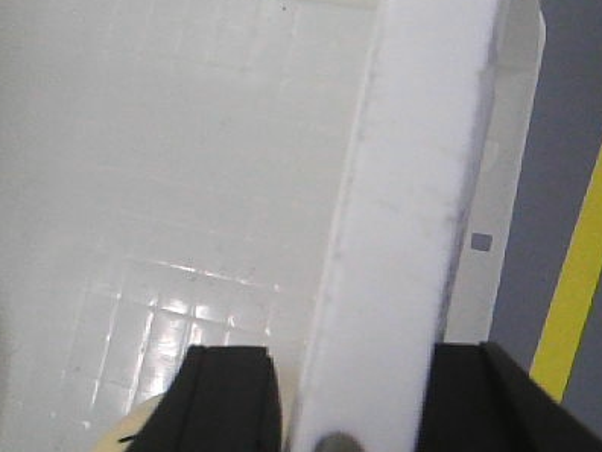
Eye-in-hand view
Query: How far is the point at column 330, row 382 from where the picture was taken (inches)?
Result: 3.3
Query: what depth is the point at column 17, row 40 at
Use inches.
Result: 16.3
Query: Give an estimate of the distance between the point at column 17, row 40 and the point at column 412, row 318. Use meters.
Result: 0.385
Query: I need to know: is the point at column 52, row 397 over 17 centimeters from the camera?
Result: Yes
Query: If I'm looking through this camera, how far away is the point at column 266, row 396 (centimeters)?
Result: 10.1
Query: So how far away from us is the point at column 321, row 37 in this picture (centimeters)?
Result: 34.5
